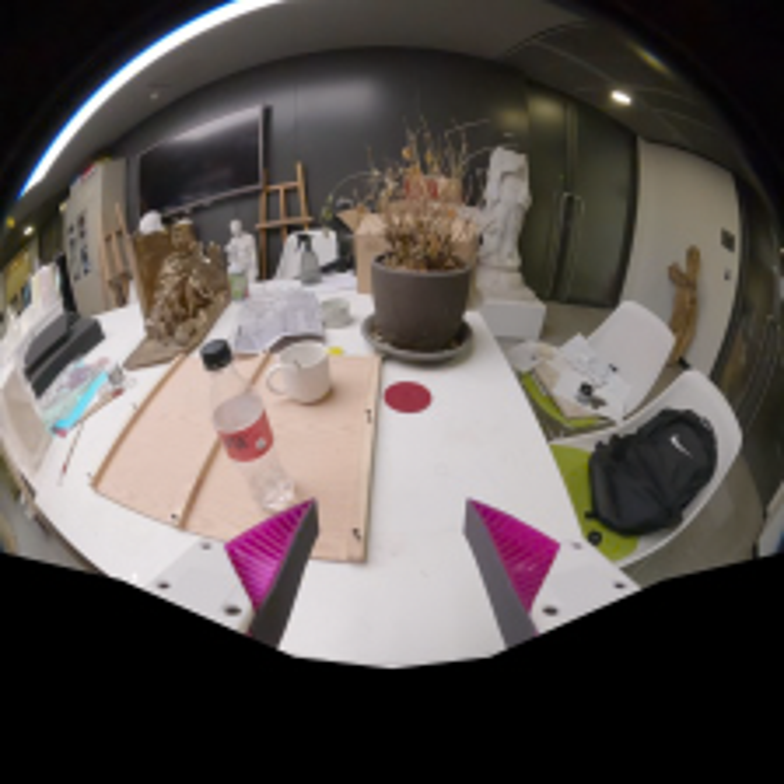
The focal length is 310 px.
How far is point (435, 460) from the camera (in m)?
0.46
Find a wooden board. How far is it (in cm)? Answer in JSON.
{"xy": [169, 467], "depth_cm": 41.6}
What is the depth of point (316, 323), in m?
0.79
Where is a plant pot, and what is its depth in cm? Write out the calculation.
Location: (414, 313)
Opposite edges: (375, 301), (462, 311)
Apparent span = √((462 − 375)² + (311 − 301)²) = 88 px
Real span ≈ 18.8 cm
Depth = focal length × real span ÷ apparent span = 310 × 18.8 ÷ 88 = 66.2 cm
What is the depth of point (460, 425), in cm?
52.4
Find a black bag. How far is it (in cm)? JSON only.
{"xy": [642, 481], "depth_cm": 57.9}
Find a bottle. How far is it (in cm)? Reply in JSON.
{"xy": [239, 421], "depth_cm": 27.5}
